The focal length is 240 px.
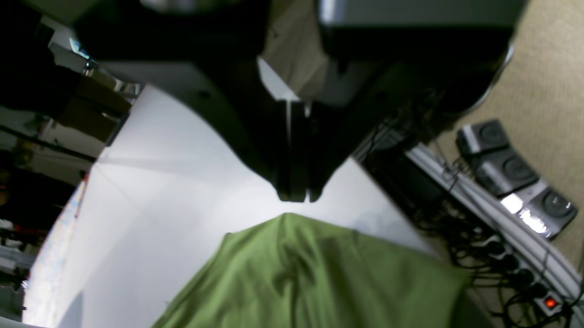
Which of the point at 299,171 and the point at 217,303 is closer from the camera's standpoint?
the point at 299,171

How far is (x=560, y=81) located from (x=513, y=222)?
45.7 cm

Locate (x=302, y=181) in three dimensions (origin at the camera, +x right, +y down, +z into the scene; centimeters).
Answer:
(0.4, 0.7, 10.1)

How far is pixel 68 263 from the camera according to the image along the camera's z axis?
667mm

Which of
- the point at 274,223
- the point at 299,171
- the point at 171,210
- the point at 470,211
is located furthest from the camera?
the point at 470,211

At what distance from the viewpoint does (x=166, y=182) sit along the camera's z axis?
42.7cm

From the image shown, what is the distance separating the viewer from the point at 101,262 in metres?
0.49

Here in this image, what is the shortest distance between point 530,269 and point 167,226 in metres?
0.80

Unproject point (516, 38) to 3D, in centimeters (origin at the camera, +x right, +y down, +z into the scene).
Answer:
(76.8, -43.4, 83.3)

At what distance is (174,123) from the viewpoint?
0.53 m

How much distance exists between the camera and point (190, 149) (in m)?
0.42

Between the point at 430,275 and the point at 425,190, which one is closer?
the point at 430,275

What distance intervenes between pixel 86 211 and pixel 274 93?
0.78 meters

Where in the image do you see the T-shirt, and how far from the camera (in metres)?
(319,273), 0.167 metres

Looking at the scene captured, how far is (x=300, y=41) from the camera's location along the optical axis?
5.815ft

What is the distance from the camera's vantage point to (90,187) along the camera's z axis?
2.806ft

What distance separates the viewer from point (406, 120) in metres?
0.98

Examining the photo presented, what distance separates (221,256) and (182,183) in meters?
0.18
